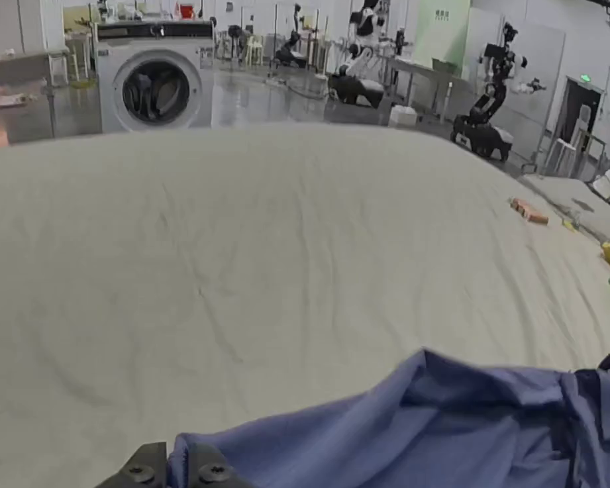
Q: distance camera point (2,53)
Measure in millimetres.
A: 4206
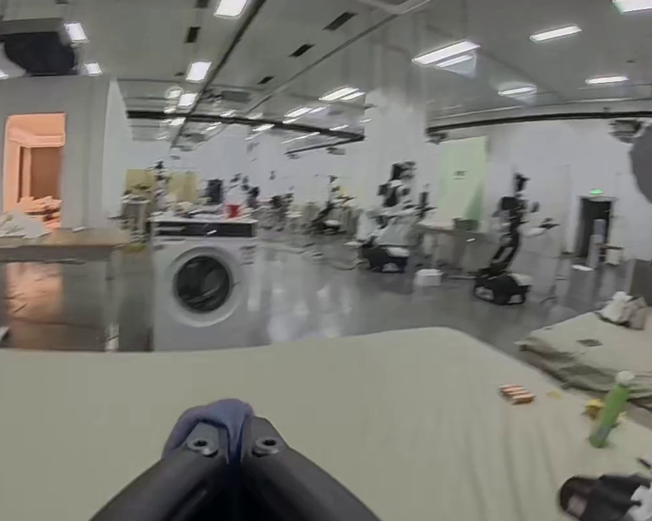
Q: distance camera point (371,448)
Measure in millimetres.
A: 671
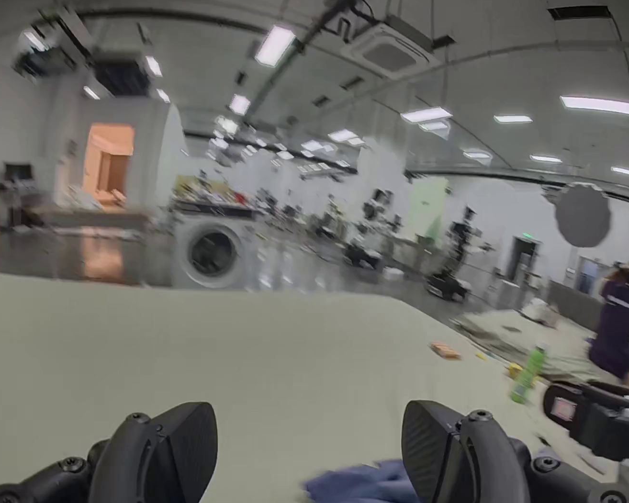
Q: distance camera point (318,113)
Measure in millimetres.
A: 8599
